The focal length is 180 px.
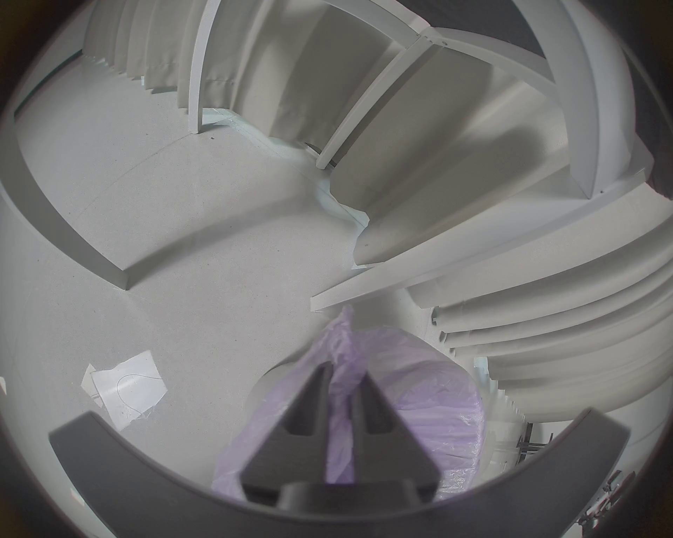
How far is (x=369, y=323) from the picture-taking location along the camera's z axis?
1.264 feet

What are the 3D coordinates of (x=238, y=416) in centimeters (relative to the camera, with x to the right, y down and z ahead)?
(-14.7, 22.1, 20.4)

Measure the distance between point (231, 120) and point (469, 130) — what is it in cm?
53.7

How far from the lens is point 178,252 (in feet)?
0.760

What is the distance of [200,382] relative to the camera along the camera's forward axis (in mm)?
196

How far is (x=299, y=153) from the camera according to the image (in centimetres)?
43.4

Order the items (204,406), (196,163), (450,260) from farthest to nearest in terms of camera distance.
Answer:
(196,163), (204,406), (450,260)

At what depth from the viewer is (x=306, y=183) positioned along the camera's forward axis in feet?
1.346

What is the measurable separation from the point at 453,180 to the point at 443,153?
0.087 m

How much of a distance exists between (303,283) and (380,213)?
0.754ft

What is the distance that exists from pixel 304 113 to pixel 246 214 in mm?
269

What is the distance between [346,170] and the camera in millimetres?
364

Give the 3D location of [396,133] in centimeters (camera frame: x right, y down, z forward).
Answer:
(10.5, -23.6, 25.8)

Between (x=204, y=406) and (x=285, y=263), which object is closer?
(x=204, y=406)

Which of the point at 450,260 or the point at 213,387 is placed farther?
the point at 213,387

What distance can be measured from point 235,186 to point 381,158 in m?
0.291

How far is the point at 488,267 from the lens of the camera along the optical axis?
0.284 meters

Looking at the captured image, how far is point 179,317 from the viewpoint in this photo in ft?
0.687

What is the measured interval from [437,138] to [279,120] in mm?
338

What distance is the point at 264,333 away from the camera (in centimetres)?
26.8

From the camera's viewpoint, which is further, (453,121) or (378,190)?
(378,190)

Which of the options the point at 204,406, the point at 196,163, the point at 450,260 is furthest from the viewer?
the point at 196,163

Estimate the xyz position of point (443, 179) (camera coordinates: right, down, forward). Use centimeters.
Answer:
(15.8, -13.2, 22.4)
